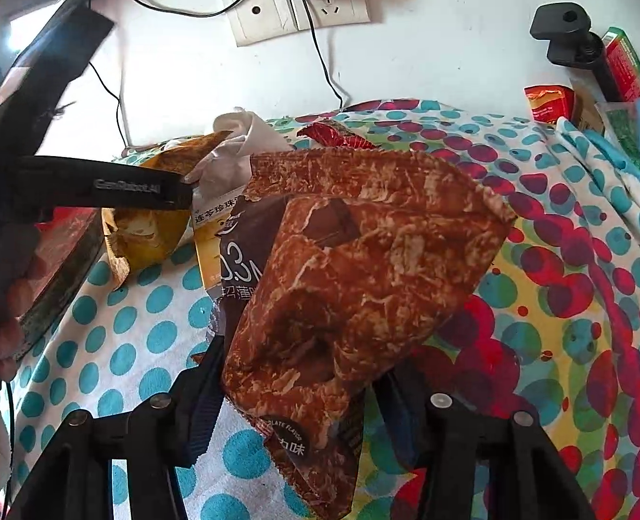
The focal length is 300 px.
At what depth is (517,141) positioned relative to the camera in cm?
24.4

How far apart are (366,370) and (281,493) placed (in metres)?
0.079

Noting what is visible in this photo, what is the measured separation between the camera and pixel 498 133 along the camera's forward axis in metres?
0.259

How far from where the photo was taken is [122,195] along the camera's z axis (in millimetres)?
103

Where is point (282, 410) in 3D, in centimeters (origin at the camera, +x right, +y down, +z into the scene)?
(-1.0, 4.3, 7.7)

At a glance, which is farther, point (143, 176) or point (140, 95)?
point (140, 95)

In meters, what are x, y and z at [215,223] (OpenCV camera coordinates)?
(-0.067, -0.024, 0.184)

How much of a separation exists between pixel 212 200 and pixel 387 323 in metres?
0.175

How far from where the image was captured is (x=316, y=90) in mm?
340

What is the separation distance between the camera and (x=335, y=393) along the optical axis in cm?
7.6

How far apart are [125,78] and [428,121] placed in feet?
1.528

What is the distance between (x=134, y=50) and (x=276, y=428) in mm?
515

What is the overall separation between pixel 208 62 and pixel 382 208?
0.398 metres

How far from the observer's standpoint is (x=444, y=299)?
0.064 m

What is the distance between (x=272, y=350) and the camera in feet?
0.264

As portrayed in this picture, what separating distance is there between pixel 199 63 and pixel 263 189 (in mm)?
355

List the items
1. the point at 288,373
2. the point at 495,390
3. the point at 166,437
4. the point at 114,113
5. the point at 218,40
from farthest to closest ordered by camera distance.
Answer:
the point at 114,113 > the point at 218,40 > the point at 495,390 > the point at 288,373 > the point at 166,437

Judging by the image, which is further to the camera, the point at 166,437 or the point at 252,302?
the point at 252,302

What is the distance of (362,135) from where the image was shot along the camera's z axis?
0.959 ft

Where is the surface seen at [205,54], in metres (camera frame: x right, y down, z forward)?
(-0.151, -0.284, 0.315)

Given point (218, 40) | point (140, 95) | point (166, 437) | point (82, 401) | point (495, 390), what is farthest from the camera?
point (140, 95)

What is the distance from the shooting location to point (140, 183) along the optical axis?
0.367ft
